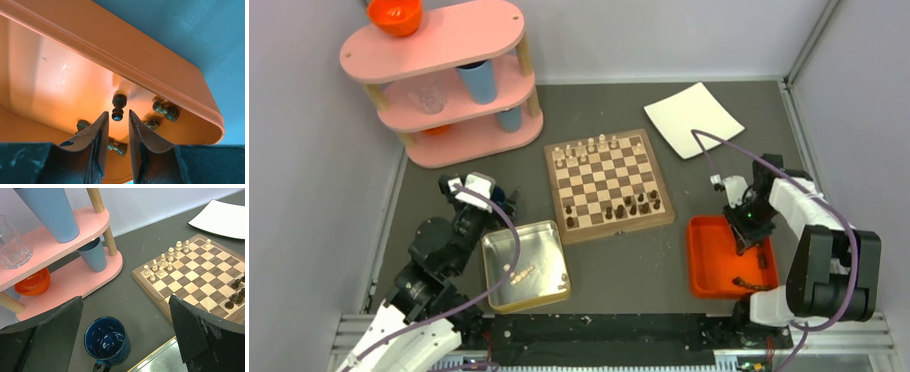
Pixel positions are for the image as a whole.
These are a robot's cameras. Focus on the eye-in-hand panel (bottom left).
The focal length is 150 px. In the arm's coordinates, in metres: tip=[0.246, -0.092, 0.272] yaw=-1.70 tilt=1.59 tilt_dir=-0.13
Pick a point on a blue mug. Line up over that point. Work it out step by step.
Blue mug: pixel (106, 338)
Going straight down, the gripper lands at: (146, 356)
Error right in the picture ≈ -0.098 m
Error up in the picture ≈ 0.050 m
Picture right, in the arm's axes = (cos(yaw), sin(yaw)) = (cos(-1.70), sin(-1.70)) = (-0.129, -0.992)
Picture up, in the arm's axes = (-sin(yaw), cos(yaw)) = (0.992, -0.129)
Move = error right * picture right + error up * picture up = -0.098 * (-0.129, -0.992) + 0.050 * (0.992, -0.129) = (0.062, 0.091) m
Goal = tip + move = (0.246, -0.092) + (0.062, 0.091) = (0.308, -0.001) m
Distance to move = sqrt(0.062^2 + 0.091^2) = 0.110 m
Lined up to begin with (within 0.02 m)? 0.110 >= 0.02, so no
